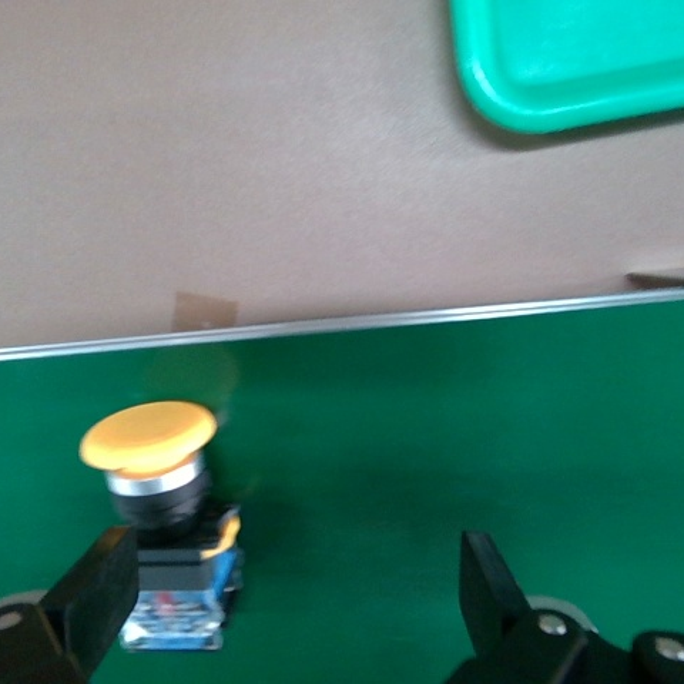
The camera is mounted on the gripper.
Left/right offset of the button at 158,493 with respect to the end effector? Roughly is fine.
5 cm left.
